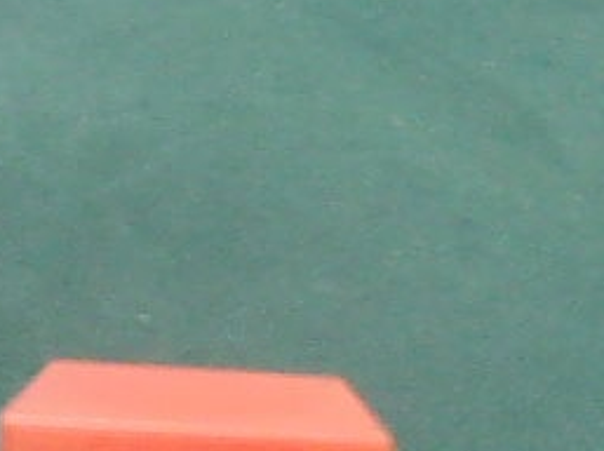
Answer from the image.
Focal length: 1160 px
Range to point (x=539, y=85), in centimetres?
In this image, the depth of point (x=539, y=85) is roughly 76.7 cm.

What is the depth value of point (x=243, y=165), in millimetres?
The range from the camera to point (x=243, y=165) is 657 mm.

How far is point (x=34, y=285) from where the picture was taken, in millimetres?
Looking through the camera, point (x=34, y=285) is about 548 mm away.

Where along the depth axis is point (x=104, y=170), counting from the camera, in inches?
Point (x=104, y=170) has a depth from the camera of 25.2 in.

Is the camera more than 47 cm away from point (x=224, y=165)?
Yes

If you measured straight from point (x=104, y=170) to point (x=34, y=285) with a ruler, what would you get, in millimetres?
Point (x=104, y=170) and point (x=34, y=285) sit about 110 mm from each other.

